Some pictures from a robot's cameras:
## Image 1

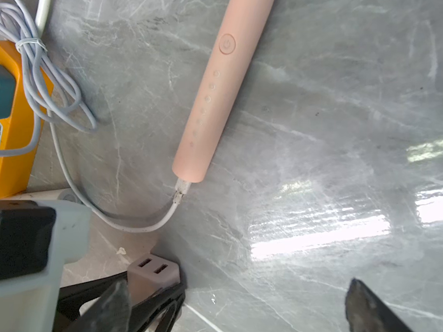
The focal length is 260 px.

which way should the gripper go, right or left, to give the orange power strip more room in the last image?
right
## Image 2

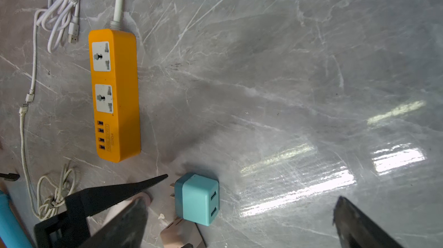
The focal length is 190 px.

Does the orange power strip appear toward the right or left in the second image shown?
left
